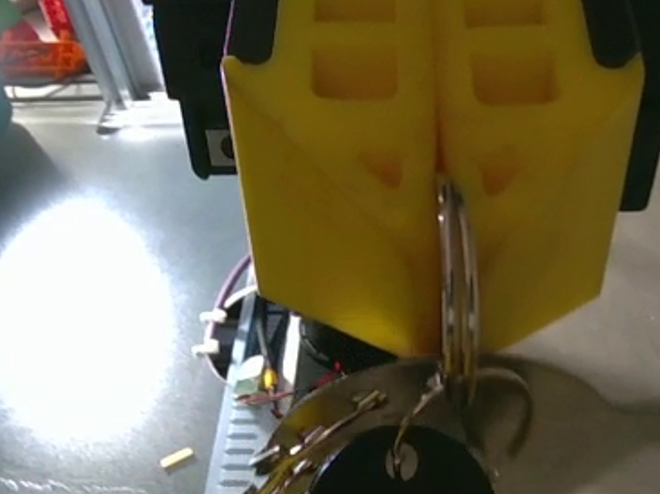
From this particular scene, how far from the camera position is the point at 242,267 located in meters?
0.559

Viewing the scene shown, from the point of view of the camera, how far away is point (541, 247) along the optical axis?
0.247ft

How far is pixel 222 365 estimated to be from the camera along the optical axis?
1.674 ft

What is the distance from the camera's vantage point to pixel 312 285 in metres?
0.086

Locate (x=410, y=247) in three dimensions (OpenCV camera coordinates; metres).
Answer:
(0.008, 0.000, 0.070)

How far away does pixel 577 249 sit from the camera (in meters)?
0.081

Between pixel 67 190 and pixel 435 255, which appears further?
pixel 67 190

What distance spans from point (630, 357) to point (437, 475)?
45.4cm

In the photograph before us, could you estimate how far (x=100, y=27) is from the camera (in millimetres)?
695

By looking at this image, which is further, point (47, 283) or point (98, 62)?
point (98, 62)

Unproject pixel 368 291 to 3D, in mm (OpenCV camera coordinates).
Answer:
(4, 5, 78)

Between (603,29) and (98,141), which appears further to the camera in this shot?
(98,141)

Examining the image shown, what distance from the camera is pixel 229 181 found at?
0.641 metres

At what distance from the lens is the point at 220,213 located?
0.613m

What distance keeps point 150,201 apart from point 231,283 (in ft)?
0.441

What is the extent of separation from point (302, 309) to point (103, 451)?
1.405ft

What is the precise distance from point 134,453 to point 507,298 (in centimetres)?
44.0

